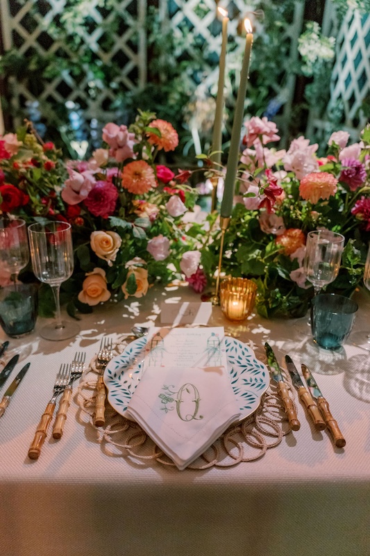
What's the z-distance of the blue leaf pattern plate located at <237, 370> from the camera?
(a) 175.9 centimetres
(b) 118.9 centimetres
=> (b)
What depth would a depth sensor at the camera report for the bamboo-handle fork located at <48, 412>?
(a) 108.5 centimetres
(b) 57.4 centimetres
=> (a)
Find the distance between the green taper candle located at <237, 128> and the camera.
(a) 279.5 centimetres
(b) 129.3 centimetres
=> (b)
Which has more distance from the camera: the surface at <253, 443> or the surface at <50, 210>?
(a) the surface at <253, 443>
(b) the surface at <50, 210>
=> (b)
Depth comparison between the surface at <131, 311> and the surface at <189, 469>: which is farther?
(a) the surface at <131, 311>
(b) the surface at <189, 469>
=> (a)
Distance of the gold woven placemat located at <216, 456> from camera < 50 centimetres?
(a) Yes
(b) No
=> (b)
